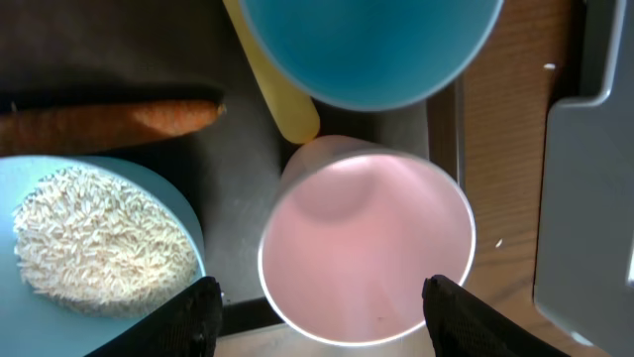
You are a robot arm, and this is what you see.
> Splitting the image down the middle and listing items per half, on which half's list, left or right, does the carrot appear?
Left.
> Would the carrot mostly fit inside a crop of the image's right half?
No.
> Suppose a half-photo thumbnail must exclude the part of the bowl at column 45, row 330. Which half, left or right, should it show?
Right.
